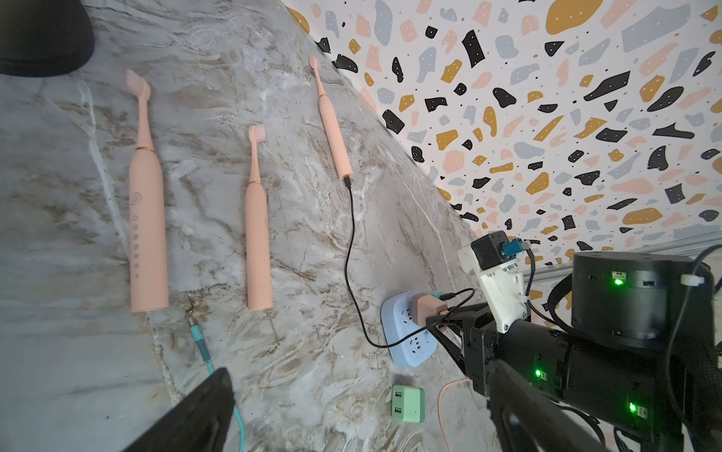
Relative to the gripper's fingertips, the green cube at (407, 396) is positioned 2.8 inches right, 10.1 inches down and 6.2 inches forward.
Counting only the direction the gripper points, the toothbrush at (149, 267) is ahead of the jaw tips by 4.4 inches.
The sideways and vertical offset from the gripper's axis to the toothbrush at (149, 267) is 6.7 inches left and 1.1 inches down.
